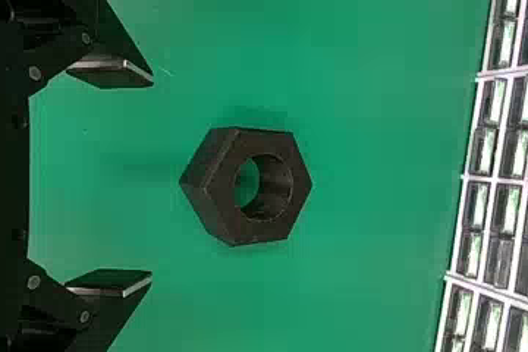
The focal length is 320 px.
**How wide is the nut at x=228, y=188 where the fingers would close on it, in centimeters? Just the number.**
9.9

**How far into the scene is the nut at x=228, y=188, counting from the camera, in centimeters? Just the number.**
22.0

